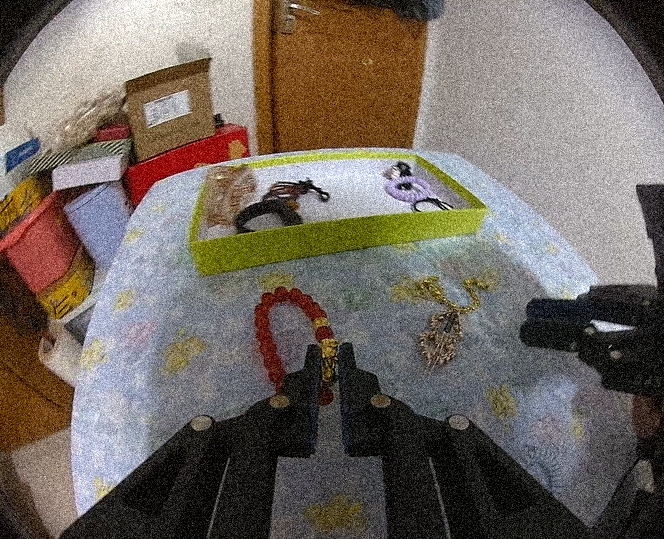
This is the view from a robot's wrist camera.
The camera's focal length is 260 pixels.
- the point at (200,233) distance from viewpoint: 0.194 meters
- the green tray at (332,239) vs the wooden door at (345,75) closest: The green tray
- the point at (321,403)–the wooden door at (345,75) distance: 1.147 meters
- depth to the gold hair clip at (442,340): 0.152 meters
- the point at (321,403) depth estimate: 0.117 meters
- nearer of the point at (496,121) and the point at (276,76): The point at (276,76)
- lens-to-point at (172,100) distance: 0.455 meters
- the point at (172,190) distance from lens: 0.299 meters
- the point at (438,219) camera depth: 0.211 meters
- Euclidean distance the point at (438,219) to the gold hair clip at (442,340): 0.115 meters
